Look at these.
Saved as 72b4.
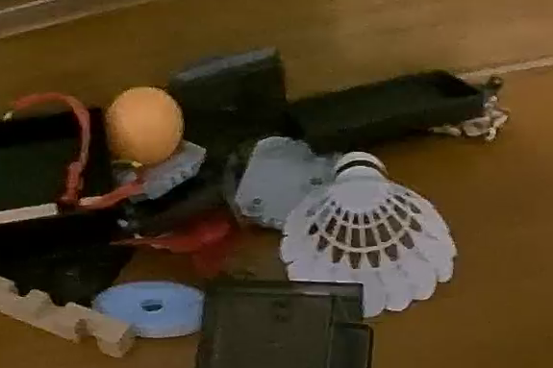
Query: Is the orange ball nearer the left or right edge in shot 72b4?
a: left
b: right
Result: a
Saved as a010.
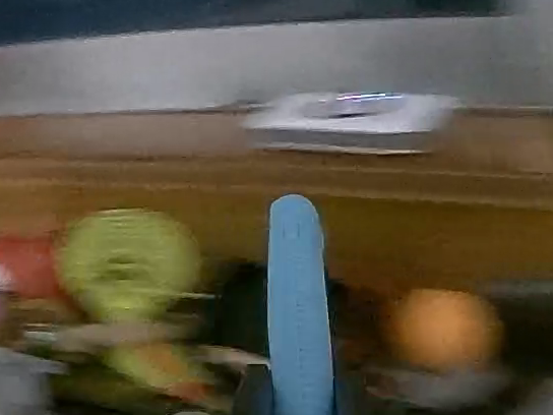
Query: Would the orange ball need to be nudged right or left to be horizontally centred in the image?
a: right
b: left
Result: b
